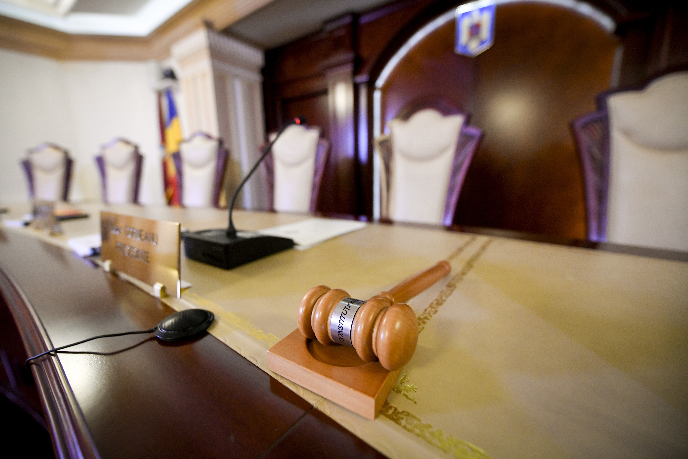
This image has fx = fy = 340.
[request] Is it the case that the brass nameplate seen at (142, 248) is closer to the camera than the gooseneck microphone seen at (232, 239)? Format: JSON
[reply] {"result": true}
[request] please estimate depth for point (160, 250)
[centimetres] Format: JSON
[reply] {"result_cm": 56.0}
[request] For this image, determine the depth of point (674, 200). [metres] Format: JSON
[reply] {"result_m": 0.982}
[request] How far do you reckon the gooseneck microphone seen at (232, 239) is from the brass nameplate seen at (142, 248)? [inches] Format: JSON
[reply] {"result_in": 6.9}
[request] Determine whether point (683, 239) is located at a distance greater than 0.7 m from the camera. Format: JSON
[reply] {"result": true}
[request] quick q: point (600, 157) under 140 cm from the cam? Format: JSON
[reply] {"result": true}
